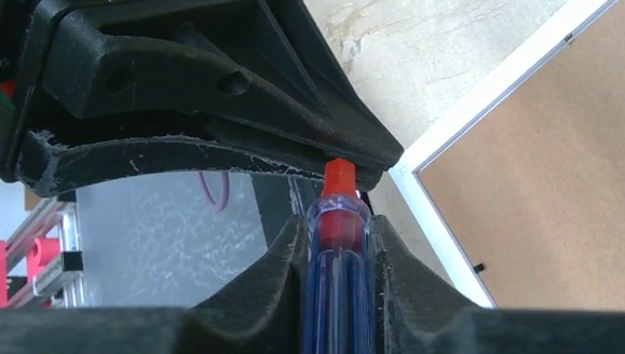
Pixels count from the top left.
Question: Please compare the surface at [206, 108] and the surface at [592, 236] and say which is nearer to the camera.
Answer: surface at [206, 108]

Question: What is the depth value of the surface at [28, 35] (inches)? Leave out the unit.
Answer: 4.4

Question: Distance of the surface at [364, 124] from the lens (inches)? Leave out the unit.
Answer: 7.2

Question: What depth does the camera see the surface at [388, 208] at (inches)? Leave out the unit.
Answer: 13.4

